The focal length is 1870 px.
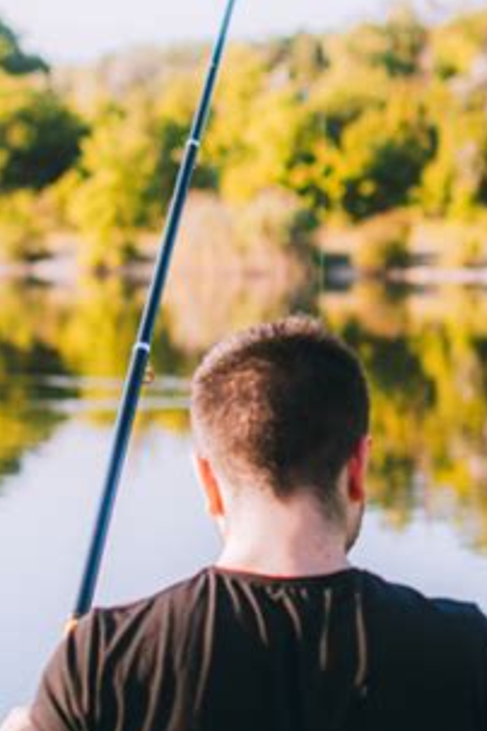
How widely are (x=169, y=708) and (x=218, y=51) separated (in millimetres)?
2189

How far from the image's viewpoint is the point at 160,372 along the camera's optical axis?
2220 centimetres

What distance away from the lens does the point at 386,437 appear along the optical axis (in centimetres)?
1689

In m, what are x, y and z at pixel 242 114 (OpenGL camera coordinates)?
(-0.03, 7.59, -56.67)

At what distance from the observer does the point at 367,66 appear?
62.3 meters

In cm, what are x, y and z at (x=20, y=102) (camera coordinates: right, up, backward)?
(-691, 815, -5815)

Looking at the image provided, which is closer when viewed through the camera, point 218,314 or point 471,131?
point 218,314

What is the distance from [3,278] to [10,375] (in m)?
27.3

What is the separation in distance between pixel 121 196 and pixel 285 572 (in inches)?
1905

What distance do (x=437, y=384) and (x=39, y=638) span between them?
1225cm

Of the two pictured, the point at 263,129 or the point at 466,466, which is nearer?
the point at 466,466

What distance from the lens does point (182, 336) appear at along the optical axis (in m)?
27.3

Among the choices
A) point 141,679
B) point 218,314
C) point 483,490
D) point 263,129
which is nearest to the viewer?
point 141,679

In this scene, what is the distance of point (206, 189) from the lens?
51.7 metres

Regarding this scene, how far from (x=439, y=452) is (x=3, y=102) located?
43824 millimetres

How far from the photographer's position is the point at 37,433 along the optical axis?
17342 millimetres

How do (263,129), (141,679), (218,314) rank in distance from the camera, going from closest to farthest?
(141,679)
(218,314)
(263,129)

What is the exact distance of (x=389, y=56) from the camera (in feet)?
215

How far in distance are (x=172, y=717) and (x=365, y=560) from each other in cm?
971

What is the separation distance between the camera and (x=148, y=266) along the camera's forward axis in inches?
1966

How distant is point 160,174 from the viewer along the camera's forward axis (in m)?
50.5

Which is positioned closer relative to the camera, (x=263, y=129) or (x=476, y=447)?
(x=476, y=447)

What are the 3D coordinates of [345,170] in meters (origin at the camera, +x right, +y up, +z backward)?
(2.97, 5.65, -54.14)
